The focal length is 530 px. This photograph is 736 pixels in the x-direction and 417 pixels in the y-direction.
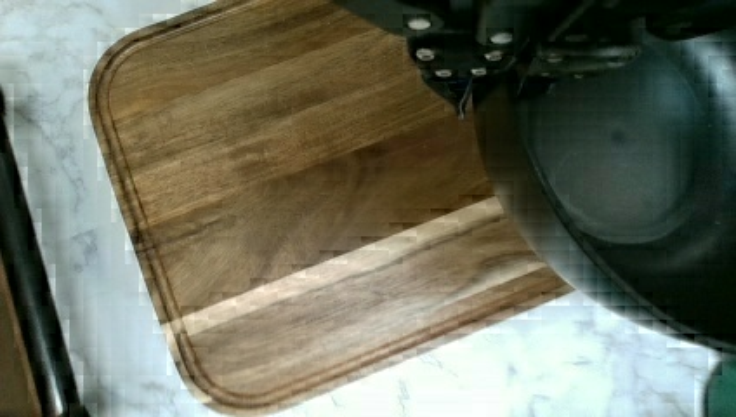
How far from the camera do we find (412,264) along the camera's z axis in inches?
15.92

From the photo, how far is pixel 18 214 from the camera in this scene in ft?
1.11

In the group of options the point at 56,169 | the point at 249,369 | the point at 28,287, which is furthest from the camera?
the point at 56,169

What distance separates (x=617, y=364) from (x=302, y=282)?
245mm

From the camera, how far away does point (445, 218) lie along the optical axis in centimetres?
41.0

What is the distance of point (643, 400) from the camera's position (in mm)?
403

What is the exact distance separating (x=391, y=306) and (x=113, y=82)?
0.902ft

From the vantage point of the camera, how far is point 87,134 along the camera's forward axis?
42.8 cm

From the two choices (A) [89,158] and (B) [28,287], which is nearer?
(B) [28,287]

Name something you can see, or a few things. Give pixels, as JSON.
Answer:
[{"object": "bowl", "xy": [625, 174]}]

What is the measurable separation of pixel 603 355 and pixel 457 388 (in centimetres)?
11.4

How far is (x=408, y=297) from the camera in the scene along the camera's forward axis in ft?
1.32

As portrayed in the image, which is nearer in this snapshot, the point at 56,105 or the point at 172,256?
the point at 172,256

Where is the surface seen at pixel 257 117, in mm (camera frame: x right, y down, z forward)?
(-92, -67, 418)

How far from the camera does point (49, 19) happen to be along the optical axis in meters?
0.44

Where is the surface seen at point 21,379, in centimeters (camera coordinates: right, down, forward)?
(-24.8, 12.3, 37.3)

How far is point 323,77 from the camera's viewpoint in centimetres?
42.4

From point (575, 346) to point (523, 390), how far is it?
0.169ft
